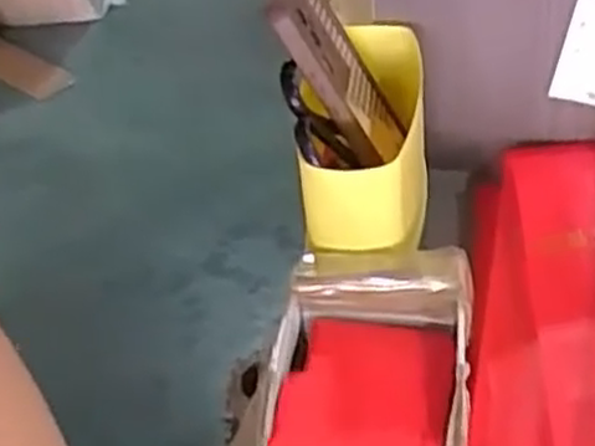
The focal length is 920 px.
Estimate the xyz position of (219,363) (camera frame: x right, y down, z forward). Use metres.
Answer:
(-0.111, 0.202, 1.374)

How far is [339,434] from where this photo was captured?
472 millimetres

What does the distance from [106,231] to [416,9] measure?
1.39 meters

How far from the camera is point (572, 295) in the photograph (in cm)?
51.4

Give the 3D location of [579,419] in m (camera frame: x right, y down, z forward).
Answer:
(0.139, 0.096, 0.451)

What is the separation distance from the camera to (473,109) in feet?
2.04

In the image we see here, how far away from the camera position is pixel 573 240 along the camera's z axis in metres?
0.55

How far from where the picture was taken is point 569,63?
0.57 meters

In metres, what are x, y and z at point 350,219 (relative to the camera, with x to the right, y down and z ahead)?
(0.031, -0.003, 0.525)

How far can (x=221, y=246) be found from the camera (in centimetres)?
167.7

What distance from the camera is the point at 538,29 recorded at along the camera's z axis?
56.1 cm

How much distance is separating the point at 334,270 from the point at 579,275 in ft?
0.46

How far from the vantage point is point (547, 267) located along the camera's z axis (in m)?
0.54

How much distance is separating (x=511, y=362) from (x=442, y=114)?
7.99 inches

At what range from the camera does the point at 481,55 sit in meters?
0.59
